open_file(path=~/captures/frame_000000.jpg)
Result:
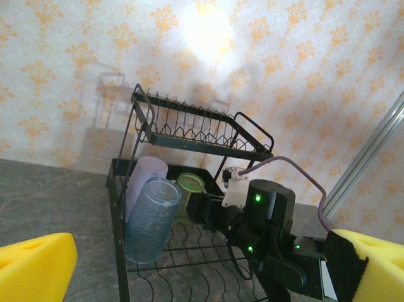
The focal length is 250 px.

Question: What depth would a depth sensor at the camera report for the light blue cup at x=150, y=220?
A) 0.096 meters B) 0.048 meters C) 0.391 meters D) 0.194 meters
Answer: C) 0.391 meters

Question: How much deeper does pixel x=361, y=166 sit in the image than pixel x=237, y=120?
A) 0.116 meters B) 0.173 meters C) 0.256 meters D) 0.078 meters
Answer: B) 0.173 meters

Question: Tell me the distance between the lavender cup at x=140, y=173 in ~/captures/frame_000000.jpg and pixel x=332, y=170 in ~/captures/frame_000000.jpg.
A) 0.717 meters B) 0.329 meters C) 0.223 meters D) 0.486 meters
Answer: A) 0.717 meters

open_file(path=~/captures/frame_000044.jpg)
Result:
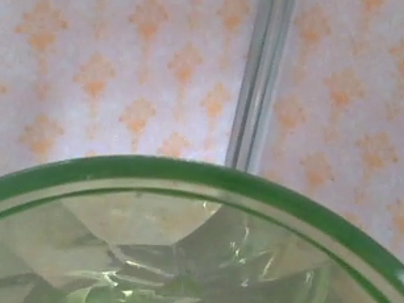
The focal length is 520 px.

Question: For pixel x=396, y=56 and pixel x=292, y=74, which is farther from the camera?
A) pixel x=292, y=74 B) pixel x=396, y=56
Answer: A) pixel x=292, y=74

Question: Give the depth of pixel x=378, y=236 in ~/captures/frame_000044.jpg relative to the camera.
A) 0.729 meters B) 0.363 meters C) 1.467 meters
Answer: A) 0.729 meters

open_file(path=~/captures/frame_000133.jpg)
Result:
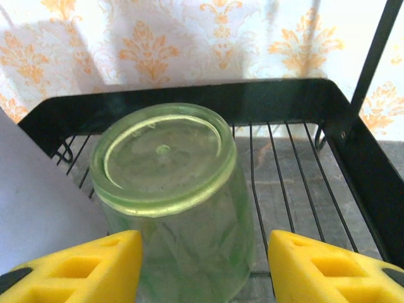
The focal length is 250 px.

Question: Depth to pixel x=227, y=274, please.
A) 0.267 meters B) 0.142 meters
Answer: B) 0.142 meters

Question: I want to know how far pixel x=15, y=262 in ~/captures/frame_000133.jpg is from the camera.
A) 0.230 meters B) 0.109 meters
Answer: B) 0.109 meters

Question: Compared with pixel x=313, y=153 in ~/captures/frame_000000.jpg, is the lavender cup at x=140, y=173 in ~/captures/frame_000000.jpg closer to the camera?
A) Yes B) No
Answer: A) Yes

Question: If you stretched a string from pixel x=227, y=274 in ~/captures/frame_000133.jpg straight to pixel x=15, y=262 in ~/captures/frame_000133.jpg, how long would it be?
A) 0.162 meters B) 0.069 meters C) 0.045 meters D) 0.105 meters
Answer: D) 0.105 meters

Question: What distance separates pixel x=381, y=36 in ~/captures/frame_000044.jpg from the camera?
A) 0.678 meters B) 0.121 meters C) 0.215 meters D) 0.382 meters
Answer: A) 0.678 meters

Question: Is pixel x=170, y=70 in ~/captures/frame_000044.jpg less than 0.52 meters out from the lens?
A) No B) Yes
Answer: A) No

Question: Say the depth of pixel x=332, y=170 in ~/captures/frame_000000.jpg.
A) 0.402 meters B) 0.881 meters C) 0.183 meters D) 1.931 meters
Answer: B) 0.881 meters

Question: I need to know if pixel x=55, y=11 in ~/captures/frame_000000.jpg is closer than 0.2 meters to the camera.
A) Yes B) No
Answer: B) No

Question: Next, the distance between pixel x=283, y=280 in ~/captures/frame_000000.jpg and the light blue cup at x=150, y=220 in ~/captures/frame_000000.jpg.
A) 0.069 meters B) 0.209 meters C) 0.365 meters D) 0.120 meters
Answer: B) 0.209 meters

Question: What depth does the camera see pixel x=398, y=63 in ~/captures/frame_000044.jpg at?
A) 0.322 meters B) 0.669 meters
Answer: B) 0.669 meters

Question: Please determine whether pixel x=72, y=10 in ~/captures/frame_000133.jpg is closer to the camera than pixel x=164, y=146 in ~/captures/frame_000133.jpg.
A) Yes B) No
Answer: B) No

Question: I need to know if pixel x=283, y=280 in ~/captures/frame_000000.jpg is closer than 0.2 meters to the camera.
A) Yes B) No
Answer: B) No

